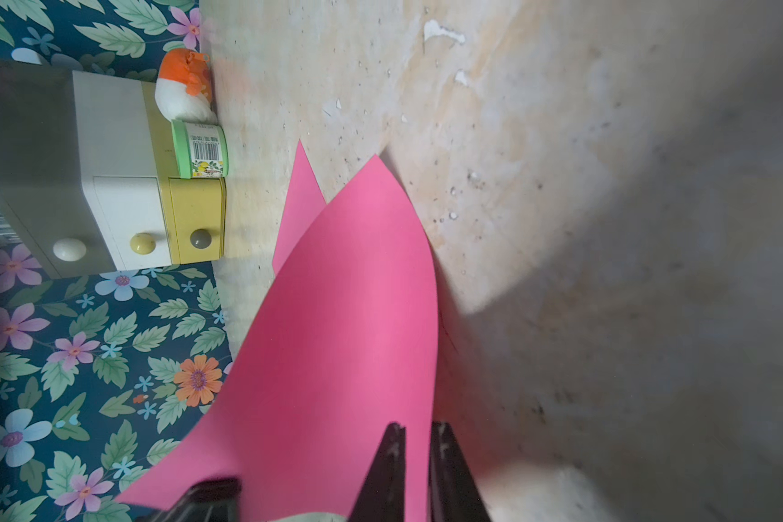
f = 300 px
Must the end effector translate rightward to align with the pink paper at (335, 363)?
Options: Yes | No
No

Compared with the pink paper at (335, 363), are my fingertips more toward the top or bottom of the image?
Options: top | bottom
bottom

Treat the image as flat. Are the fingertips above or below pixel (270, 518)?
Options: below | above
above

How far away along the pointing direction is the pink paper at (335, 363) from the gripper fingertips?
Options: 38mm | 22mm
38mm

